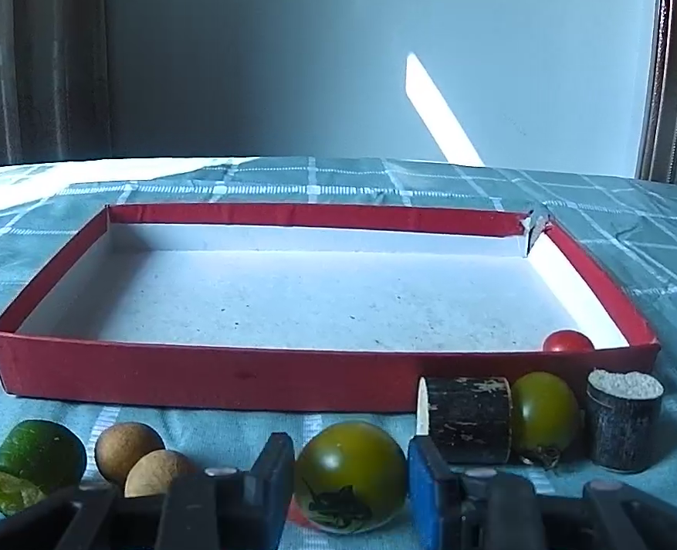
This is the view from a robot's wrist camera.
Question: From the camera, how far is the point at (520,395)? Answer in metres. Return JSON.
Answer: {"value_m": 0.217}

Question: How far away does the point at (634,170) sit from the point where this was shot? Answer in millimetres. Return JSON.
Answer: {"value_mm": 1017}

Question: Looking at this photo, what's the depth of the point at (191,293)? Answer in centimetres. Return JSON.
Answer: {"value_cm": 33.9}

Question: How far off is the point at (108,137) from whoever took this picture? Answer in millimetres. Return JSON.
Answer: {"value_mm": 1317}

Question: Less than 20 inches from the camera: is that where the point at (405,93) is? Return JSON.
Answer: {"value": false}

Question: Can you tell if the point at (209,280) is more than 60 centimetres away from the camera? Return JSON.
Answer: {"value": false}

